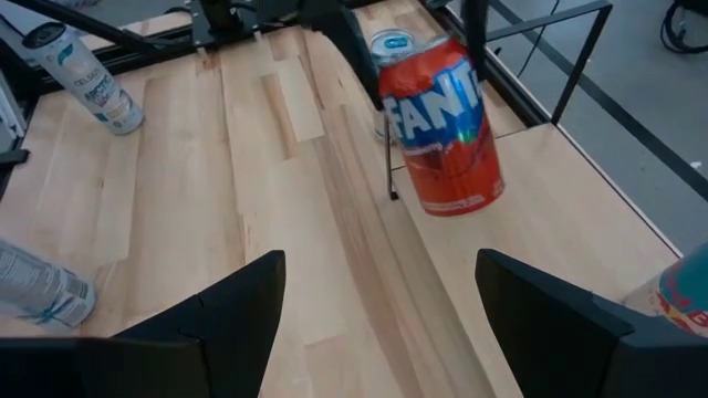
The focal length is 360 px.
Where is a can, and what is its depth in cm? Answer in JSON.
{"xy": [60, 51], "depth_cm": 43.5}
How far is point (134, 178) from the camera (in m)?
0.50
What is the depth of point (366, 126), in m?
0.50
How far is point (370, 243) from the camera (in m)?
0.40
